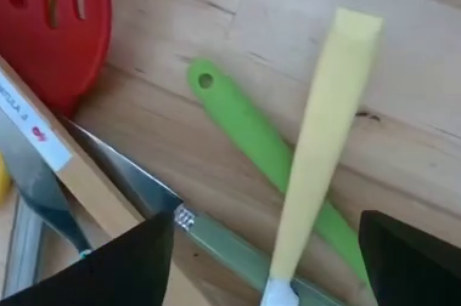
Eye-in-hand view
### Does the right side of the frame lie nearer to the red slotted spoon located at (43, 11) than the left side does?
no

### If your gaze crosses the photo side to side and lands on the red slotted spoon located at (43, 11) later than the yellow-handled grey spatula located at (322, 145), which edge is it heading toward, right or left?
left

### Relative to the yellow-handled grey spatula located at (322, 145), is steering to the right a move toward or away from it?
toward

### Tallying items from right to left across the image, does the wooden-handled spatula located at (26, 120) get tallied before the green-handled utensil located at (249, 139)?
no

